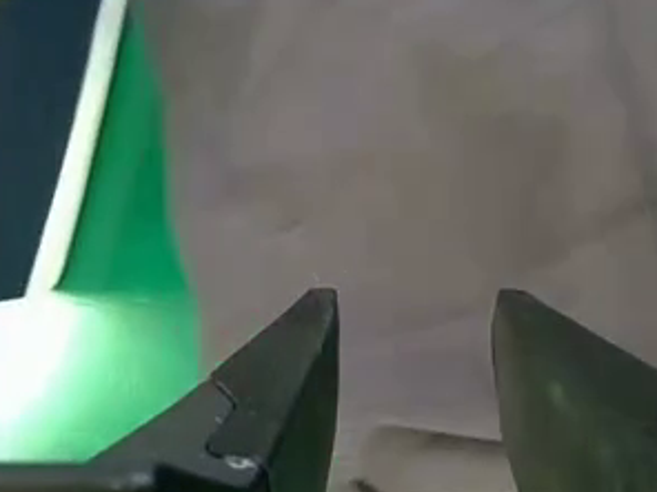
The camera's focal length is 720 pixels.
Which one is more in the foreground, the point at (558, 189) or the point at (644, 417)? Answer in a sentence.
That would be the point at (644, 417).

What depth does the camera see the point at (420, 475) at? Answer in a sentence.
It's roughly 237 mm from the lens.

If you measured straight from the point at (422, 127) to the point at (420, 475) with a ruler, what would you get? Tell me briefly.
approx 114 mm

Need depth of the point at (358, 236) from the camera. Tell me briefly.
Estimated at 258 mm.

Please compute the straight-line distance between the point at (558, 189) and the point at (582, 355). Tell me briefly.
Best guess: 142 mm.

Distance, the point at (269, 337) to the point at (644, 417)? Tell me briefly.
Roughly 42 mm in a straight line.

